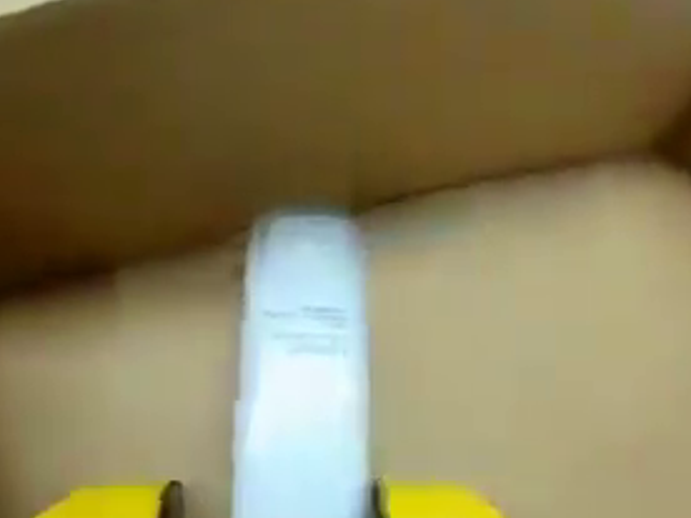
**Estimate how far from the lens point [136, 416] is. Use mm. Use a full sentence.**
Point [136, 416] appears at a camera distance of 124 mm.

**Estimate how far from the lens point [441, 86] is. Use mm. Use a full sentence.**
Point [441, 86] appears at a camera distance of 127 mm.

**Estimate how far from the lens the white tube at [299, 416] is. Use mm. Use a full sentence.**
The white tube at [299, 416] appears at a camera distance of 107 mm.

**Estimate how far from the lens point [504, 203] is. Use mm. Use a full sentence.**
Point [504, 203] appears at a camera distance of 173 mm.

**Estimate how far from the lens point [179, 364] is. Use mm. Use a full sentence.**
Point [179, 364] appears at a camera distance of 132 mm.

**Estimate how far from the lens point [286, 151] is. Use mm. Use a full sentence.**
Point [286, 151] appears at a camera distance of 127 mm.

